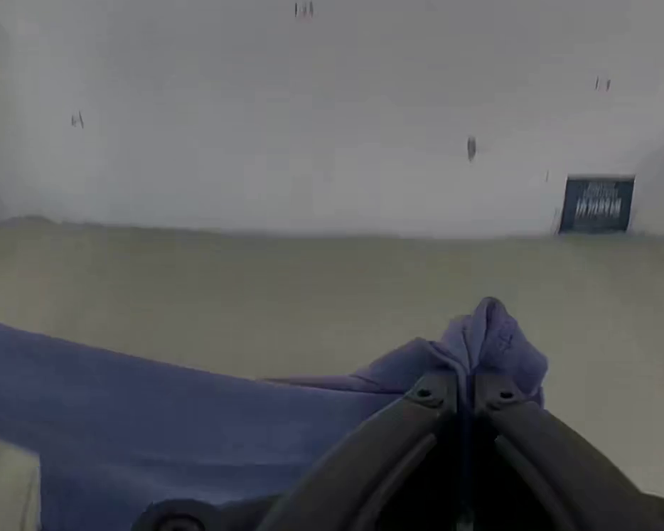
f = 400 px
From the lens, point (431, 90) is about 706 mm away.
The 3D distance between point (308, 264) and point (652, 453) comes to 649 mm.
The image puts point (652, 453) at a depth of 337 mm.
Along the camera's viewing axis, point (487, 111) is 705 mm out.
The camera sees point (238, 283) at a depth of 760 mm.
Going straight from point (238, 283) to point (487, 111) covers 581 mm.
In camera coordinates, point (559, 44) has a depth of 595 mm.
